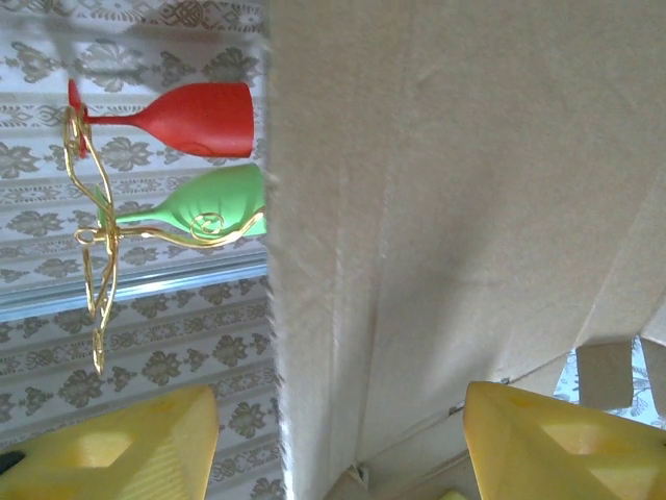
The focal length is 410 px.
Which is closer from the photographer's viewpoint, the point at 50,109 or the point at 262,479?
the point at 50,109

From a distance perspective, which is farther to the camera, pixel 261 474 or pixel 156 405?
pixel 261 474

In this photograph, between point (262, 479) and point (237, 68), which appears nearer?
point (237, 68)

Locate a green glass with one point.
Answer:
(203,203)

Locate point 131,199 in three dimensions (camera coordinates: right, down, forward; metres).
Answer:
(-0.325, -0.080, 0.642)

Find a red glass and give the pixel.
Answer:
(199, 117)

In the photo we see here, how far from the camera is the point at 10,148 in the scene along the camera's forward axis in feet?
1.601

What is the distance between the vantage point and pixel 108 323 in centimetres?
79.6

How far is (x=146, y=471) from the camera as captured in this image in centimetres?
6.2

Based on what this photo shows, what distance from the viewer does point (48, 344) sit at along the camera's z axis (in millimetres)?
746

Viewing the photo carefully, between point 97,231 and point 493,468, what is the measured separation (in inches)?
15.35

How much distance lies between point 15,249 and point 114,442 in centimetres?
74.6

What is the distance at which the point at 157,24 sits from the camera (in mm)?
423

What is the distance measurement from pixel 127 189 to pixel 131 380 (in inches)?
14.73

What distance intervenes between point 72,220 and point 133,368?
1.005ft

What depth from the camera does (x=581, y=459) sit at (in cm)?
6.0

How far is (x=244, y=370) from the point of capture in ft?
2.735

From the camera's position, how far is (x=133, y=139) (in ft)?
1.776

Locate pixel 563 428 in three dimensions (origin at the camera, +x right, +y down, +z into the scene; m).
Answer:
(0.040, 0.032, 0.071)
